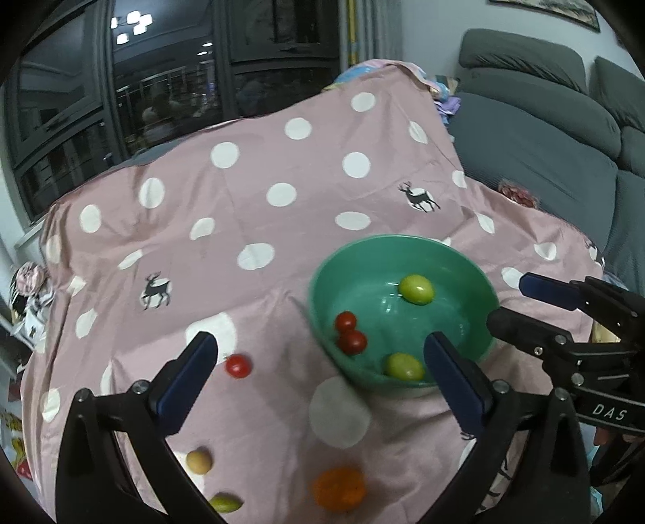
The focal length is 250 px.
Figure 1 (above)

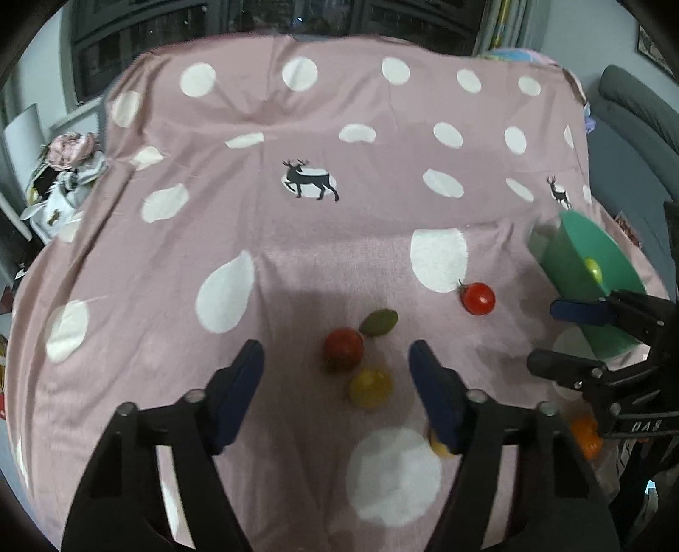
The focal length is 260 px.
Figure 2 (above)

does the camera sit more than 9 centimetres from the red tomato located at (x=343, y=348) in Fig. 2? yes
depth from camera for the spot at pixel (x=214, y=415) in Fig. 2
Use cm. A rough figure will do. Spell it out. six centimetres
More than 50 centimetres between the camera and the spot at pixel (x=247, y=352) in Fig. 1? no
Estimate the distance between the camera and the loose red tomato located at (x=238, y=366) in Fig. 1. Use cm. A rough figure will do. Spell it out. twenty-five centimetres
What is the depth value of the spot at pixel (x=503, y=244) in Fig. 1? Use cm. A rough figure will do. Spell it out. forty-four centimetres
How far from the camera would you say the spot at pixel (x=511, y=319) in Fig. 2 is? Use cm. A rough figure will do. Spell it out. twenty-one centimetres
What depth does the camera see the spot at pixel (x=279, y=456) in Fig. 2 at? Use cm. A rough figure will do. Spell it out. twelve centimetres
